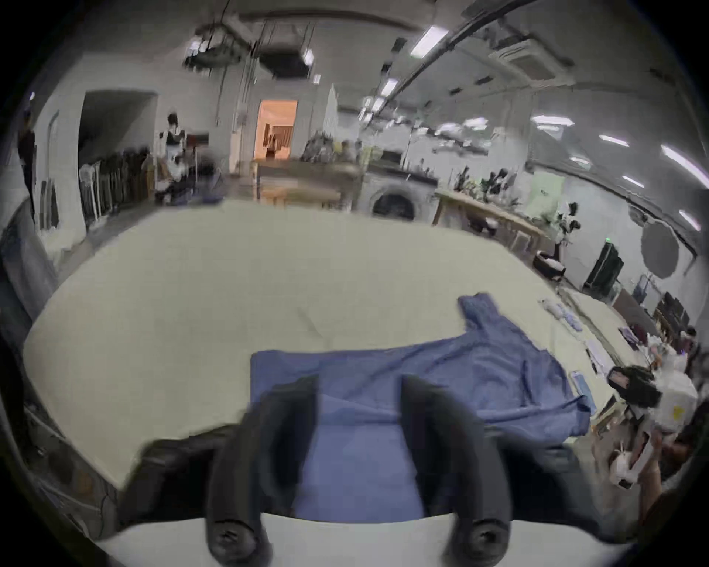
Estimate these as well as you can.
Need depth of pixel column 533, row 219 from the camera. roughly 360.5 cm
Need depth of pixel column 366, row 312 from the camera. roughly 43.8 cm
Need depth of pixel column 230, row 361 from the camera. roughly 27.4 cm
Need depth of pixel column 391, row 359 from the camera. roughly 34.5 cm
Need depth of pixel column 319, row 277 from the camera. roughly 50.9 cm
